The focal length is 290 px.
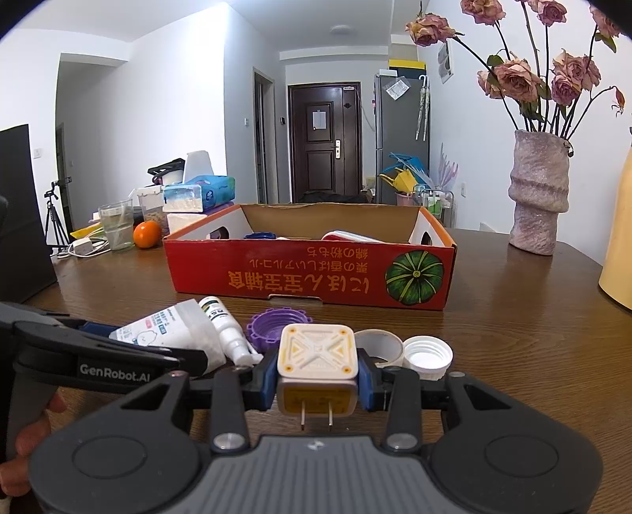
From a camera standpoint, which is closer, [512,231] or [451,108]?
[512,231]

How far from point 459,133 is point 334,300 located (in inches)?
77.93

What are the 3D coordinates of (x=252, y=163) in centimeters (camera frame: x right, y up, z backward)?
(-77.2, 148.0, -328.1)

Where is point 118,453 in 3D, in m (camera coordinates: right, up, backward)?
(-0.041, -0.035, -0.043)

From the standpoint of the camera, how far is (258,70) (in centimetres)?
295.0

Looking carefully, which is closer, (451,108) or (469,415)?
(469,415)

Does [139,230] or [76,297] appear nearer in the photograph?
[76,297]

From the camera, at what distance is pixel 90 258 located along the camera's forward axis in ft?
1.72

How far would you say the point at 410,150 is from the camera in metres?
2.70

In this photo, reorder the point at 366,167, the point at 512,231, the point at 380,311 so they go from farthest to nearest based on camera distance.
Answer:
the point at 366,167 → the point at 512,231 → the point at 380,311

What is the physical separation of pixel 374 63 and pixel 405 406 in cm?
500.6

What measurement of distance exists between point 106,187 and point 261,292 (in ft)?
12.83

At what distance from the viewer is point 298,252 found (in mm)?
290

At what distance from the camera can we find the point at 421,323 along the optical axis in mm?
274

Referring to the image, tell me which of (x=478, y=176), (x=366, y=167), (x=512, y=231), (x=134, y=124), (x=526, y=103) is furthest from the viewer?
(x=366, y=167)

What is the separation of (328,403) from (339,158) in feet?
15.78

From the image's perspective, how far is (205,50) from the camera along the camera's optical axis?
6.843 feet

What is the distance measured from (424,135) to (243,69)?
213.6 cm

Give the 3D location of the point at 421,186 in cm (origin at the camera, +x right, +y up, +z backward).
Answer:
(83.5, 79.3, -216.1)

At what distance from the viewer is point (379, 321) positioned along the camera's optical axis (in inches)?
11.03

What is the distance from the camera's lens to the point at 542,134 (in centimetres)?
36.2

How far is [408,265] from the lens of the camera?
276 millimetres

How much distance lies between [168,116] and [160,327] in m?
3.23
